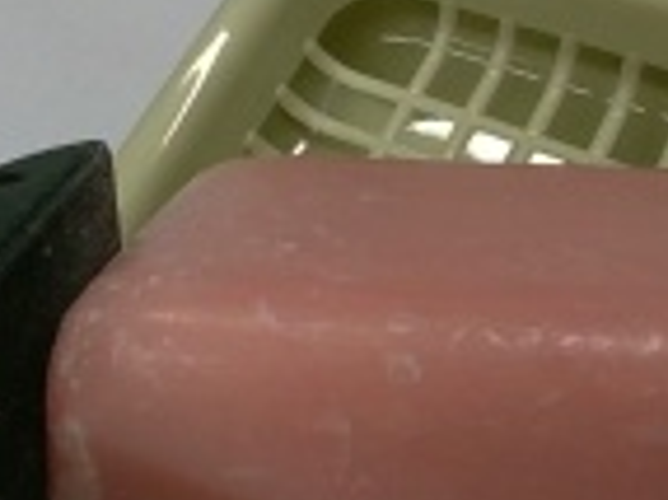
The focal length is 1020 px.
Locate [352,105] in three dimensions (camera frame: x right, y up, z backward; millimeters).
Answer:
(3, 22, -153)

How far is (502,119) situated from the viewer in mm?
147

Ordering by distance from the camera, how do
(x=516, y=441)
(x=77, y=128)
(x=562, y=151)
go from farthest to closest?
1. (x=77, y=128)
2. (x=562, y=151)
3. (x=516, y=441)

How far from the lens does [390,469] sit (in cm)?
6.9

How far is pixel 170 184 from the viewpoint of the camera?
0.459ft

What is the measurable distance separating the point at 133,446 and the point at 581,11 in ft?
0.31

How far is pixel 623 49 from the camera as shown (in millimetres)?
139

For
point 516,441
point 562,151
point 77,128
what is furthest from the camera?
point 77,128

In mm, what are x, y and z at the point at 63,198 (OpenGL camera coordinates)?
(-22, 4, -87)

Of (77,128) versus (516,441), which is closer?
(516,441)

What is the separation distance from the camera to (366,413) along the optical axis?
0.227 feet

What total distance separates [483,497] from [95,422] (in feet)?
0.09

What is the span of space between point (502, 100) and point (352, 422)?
8.9 cm

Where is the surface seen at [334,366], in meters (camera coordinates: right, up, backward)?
(0.000, -0.008, -0.070)

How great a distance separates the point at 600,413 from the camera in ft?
0.22

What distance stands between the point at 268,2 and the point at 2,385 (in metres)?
0.09

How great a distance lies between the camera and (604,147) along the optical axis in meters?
0.14

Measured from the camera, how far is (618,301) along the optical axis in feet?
0.23

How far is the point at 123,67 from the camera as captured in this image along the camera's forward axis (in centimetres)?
18.8

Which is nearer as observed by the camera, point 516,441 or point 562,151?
point 516,441
